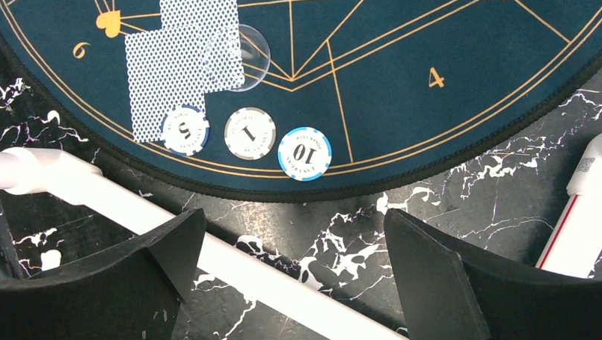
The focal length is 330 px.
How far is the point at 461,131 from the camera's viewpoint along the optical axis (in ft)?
0.760

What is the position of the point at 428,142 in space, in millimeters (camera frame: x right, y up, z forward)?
(92, 20, 234)

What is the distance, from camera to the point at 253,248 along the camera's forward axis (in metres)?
0.255

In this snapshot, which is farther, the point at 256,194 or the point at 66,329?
the point at 256,194

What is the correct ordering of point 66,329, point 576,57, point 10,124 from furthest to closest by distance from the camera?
1. point 10,124
2. point 576,57
3. point 66,329

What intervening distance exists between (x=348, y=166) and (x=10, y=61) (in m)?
0.306

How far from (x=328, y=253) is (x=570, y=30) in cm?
23.0

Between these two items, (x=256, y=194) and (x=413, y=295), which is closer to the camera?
(x=413, y=295)

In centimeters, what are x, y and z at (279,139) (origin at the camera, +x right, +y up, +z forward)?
(-1.6, 2.3, 24.7)

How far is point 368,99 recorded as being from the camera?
0.239 m

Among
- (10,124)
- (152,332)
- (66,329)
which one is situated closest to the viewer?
(66,329)

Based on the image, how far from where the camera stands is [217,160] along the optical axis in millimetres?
252

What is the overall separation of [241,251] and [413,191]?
135 millimetres

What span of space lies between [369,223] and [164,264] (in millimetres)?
171

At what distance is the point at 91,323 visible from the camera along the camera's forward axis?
6.6cm

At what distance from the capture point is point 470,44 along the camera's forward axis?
0.755 ft

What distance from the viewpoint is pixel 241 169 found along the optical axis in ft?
0.821

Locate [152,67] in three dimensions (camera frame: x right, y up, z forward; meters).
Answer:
(-0.119, 0.082, 0.258)

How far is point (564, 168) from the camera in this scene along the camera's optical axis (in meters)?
0.228

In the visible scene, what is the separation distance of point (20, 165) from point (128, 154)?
6.8 centimetres

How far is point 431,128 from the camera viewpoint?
0.234 meters

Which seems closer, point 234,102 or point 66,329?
point 66,329

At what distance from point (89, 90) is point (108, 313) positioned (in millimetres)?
253
